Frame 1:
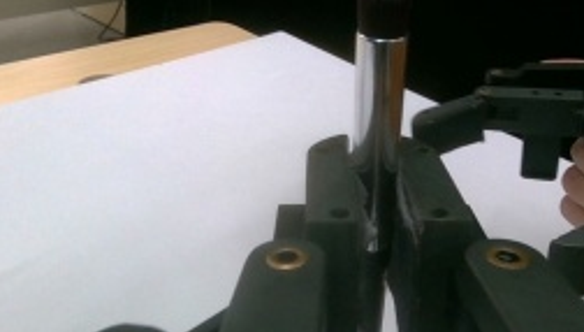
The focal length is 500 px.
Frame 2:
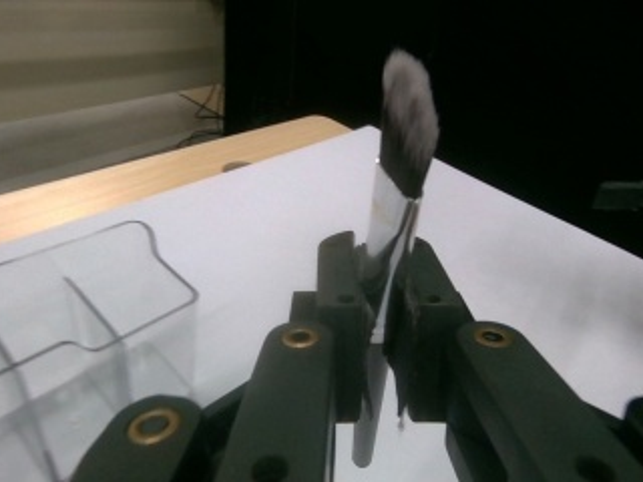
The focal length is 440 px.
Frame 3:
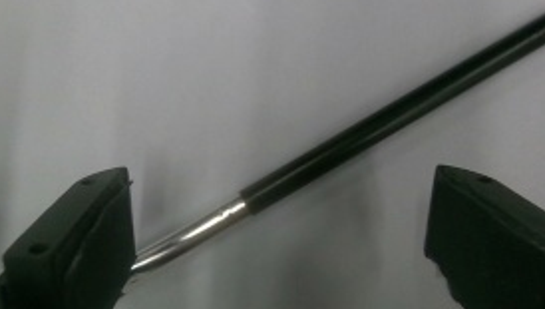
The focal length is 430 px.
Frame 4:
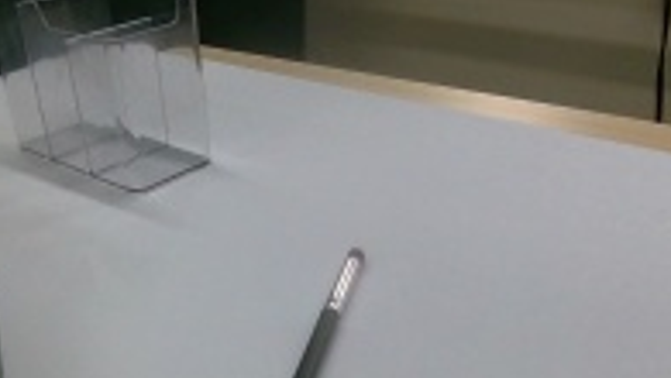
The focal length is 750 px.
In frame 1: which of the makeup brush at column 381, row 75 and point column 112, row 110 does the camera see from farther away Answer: Point column 112, row 110 sits farther back.
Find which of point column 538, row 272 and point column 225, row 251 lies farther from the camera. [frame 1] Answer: That's point column 225, row 251.
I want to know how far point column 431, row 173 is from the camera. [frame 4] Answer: About 42.1 centimetres from the camera.
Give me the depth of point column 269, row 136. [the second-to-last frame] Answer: Close to 11.8 centimetres.
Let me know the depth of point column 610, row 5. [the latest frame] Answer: About 148.4 centimetres.
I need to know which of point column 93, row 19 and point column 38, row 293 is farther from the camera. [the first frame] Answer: Point column 93, row 19.
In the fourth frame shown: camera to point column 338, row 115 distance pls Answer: I'd say 51.2 centimetres.
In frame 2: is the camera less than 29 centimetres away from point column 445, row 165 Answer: no
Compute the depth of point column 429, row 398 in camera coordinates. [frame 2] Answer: Approximately 7.9 centimetres.
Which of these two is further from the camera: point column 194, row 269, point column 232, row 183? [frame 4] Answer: Point column 232, row 183 is more distant.
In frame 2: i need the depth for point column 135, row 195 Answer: The camera is 46.9 centimetres from point column 135, row 195.
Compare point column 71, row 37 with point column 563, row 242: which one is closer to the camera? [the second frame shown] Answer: That's point column 563, row 242.
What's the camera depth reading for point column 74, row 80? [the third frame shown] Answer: 11.5 centimetres or so.
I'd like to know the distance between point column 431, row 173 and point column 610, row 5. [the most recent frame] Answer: Around 120.9 centimetres, point to point.
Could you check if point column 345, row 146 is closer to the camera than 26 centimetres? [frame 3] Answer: yes
